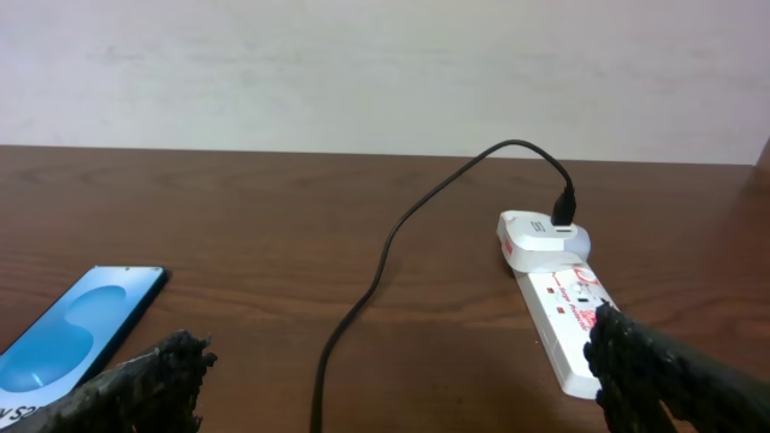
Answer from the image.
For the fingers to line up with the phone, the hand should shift 9.1 inches left.
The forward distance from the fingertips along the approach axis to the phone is 5.4 inches.
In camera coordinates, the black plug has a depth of 13.2 inches.
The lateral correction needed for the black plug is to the right.
